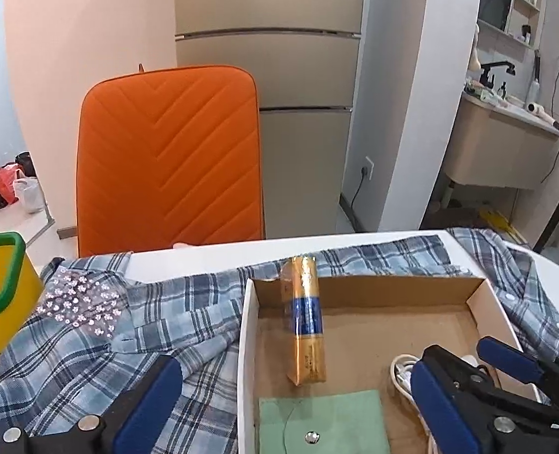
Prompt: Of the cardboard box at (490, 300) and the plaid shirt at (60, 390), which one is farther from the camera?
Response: the cardboard box

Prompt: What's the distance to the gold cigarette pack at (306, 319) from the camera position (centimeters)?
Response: 18.9 cm

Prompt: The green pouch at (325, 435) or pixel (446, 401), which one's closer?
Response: pixel (446, 401)

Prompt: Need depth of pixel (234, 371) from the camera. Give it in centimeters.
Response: 23.1 cm

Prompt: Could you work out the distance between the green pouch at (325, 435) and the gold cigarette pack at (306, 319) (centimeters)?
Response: 8.9 cm

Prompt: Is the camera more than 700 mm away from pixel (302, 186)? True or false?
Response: true

